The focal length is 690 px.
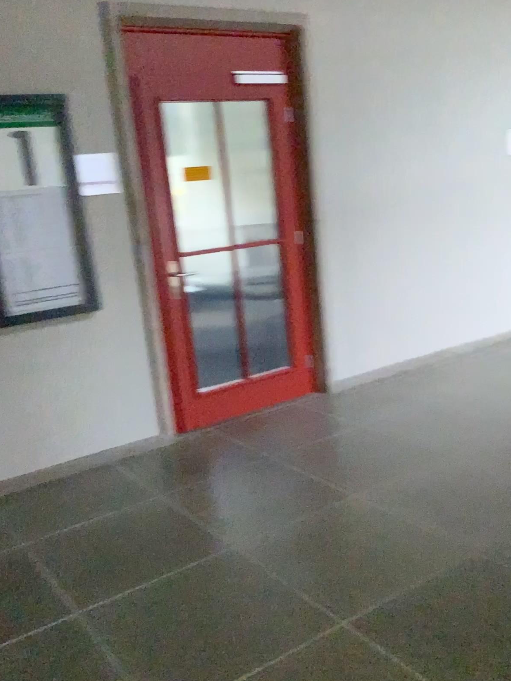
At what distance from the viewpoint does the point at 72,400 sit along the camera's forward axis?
3862mm

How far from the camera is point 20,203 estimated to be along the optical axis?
11.7 feet

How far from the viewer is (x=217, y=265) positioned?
4527mm

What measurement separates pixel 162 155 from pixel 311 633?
2.87 meters

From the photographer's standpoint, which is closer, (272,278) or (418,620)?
(418,620)

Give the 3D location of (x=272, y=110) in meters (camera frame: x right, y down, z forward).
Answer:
(0.11, -1.48, 4.45)

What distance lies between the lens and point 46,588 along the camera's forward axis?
2.66 metres

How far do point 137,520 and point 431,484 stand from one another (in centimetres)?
138

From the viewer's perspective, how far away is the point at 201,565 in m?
2.71

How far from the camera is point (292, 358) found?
15.8 feet

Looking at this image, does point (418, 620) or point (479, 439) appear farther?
point (479, 439)

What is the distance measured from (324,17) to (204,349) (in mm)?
2325

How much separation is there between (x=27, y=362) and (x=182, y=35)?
82.2 inches

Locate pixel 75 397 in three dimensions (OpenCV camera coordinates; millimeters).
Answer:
(-1012, 323, 3870)

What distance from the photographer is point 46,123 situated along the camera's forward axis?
3.59 m

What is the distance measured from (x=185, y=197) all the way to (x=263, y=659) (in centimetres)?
286

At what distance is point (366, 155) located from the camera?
16.0 feet

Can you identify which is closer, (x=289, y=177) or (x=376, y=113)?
(x=289, y=177)

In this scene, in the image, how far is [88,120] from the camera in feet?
12.2

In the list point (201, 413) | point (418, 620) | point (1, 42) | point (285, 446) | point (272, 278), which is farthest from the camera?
point (272, 278)

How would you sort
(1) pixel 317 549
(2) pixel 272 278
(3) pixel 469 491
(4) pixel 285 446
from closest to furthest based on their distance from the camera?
(1) pixel 317 549, (3) pixel 469 491, (4) pixel 285 446, (2) pixel 272 278

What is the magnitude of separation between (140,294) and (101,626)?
213 cm

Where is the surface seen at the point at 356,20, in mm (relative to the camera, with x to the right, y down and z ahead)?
(686, -2170, 4694)
